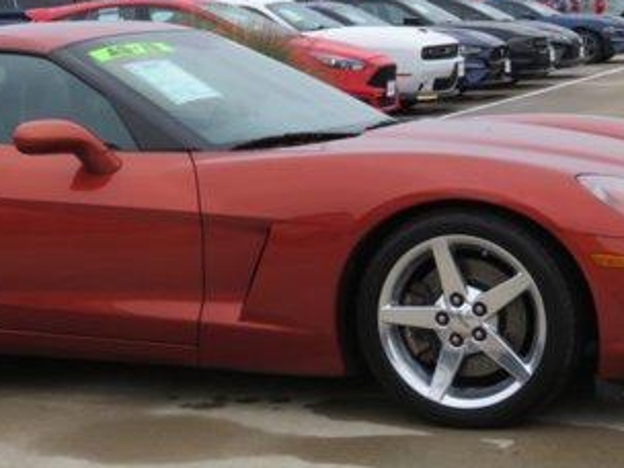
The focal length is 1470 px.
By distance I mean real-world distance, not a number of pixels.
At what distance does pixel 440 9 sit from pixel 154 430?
20.9 metres

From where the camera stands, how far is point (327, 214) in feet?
15.5

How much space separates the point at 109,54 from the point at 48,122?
58 centimetres

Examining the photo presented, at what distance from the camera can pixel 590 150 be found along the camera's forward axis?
5057 millimetres

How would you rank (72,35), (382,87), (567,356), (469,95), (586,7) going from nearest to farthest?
1. (567,356)
2. (72,35)
3. (382,87)
4. (469,95)
5. (586,7)

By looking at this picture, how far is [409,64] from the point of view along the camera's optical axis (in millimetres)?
17630

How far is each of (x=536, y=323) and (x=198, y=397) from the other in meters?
1.29

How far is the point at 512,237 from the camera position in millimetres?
4552

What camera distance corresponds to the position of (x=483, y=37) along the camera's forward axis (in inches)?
829

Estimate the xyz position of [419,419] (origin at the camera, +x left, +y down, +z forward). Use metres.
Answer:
(-0.34, 0.60, 4.80)

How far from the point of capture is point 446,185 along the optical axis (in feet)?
15.1

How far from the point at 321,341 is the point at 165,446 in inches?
23.8

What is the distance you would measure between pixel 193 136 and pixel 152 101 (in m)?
0.22

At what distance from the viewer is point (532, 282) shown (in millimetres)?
4545

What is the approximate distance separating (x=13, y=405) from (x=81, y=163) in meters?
0.92

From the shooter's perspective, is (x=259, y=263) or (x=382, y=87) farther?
(x=382, y=87)

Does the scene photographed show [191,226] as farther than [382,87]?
No

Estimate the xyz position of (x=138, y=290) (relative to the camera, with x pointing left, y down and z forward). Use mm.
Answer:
(584, 191, 4936)

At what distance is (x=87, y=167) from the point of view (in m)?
4.95

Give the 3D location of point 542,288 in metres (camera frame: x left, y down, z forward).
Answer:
(-0.70, 0.16, 4.53)

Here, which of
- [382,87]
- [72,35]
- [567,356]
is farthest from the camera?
[382,87]

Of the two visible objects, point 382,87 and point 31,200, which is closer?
point 31,200

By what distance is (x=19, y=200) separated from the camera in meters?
5.04
